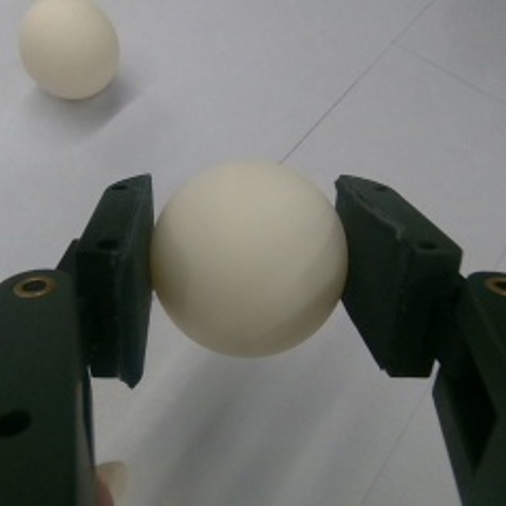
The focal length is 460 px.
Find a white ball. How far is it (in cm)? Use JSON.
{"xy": [235, 310], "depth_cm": 9.0}
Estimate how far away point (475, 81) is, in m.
0.22
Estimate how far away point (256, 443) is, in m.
0.14
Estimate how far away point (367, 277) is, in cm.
9.4
